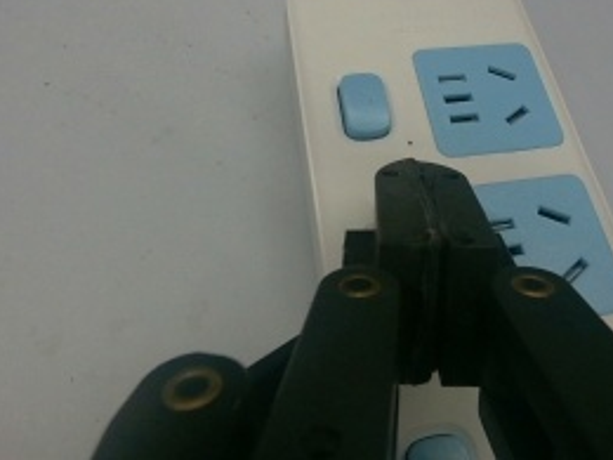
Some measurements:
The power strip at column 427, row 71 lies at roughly fourteen centimetres from the camera.
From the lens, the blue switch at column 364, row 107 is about thirteen centimetres away.
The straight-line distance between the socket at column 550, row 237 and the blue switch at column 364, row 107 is five centimetres.
